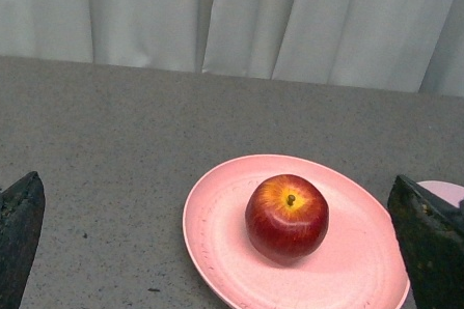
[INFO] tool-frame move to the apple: 0.09 m right; 0.20 m down; 0.20 m forward
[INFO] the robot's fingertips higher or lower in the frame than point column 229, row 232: higher
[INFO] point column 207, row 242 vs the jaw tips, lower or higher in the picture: lower
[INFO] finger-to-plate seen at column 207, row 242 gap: 0.34 m
